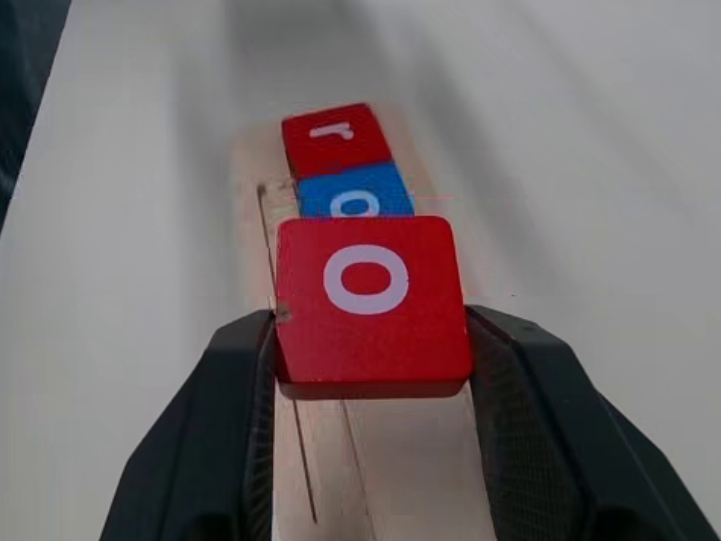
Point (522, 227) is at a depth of 193 millimetres.
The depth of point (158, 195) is 204 millimetres.
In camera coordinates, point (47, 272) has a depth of 184 millimetres.
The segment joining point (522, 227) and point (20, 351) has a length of 157 millimetres.
